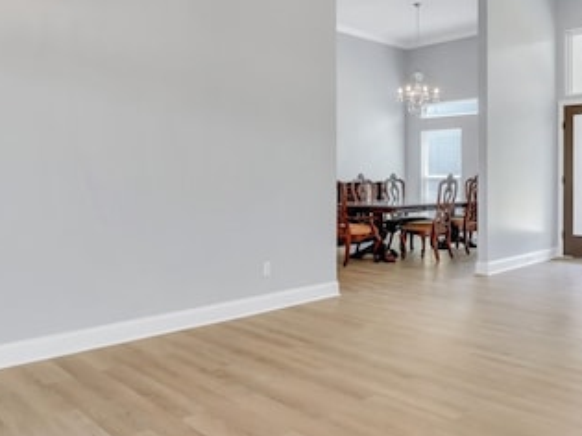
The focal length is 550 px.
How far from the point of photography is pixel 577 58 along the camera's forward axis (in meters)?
7.01

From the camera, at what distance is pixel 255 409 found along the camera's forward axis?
2743mm

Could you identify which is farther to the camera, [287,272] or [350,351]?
[287,272]

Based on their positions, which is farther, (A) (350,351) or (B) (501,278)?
(B) (501,278)

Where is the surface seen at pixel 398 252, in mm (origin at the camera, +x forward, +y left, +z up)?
(8151, -1606, -488)

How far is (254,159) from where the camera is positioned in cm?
450

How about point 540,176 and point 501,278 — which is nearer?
point 501,278

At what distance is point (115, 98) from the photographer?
374 cm

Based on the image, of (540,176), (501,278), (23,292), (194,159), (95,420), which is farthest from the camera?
(540,176)

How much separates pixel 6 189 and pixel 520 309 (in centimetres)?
382

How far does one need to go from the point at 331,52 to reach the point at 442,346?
9.31 feet

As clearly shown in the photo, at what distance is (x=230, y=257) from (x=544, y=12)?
5.40 metres

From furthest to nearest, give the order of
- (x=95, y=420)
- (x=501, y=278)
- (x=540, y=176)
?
1. (x=540, y=176)
2. (x=501, y=278)
3. (x=95, y=420)

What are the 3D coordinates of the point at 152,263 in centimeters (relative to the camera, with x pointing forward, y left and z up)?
(400, 94, -30)

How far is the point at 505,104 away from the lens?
20.6 feet

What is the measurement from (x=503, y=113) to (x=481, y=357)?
151 inches

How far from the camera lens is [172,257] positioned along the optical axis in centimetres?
410

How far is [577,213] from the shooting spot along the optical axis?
713 centimetres

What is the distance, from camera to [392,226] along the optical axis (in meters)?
7.60

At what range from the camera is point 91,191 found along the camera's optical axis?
12.1ft

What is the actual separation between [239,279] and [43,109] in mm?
1875

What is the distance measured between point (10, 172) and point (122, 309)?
113 cm

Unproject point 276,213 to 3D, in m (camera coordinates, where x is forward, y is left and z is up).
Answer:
(4.69, 0.11, 0.05)
